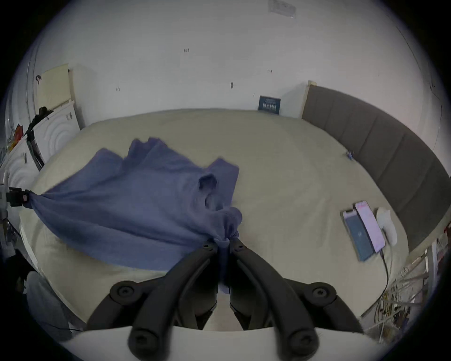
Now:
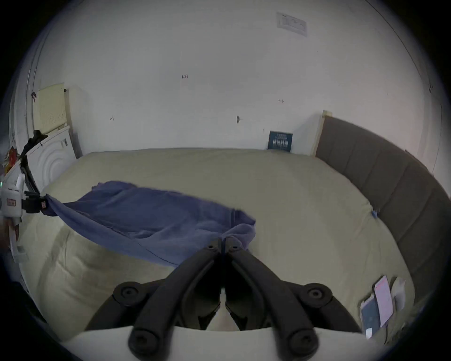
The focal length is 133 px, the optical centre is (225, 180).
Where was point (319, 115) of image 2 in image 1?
[304, 84]
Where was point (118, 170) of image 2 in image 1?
[128, 126]
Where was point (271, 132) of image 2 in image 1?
[261, 97]
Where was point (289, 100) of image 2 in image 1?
[277, 70]
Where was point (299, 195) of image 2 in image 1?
[279, 133]
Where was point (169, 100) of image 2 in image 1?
[172, 70]
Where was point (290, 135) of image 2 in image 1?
[278, 99]
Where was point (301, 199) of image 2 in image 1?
[280, 135]
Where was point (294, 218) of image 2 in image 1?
[273, 142]
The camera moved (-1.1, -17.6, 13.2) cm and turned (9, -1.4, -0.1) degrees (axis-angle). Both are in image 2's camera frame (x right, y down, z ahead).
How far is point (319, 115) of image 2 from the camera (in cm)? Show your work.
Match in image 1: (304, 84)
Lens distortion: too large to triangulate
Depth by eye: about 73.5 cm
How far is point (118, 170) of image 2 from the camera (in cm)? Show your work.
Match in image 1: (128, 126)
Lens distortion: too large to triangulate
Depth by eye: about 56.0 cm
